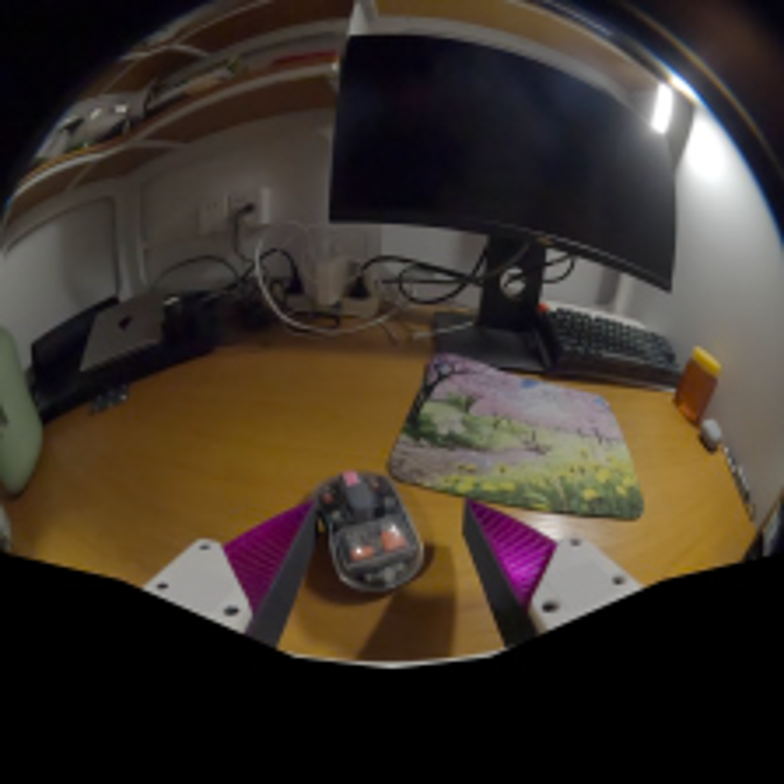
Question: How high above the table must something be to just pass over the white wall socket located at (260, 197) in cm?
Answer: It reaches 25cm.

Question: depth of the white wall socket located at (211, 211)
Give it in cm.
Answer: Roughly 50cm from the viewpoint.

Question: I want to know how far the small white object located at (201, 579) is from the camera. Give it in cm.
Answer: Maybe 7cm.

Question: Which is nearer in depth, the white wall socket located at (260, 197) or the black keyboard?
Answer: It looks like the black keyboard is nearer.

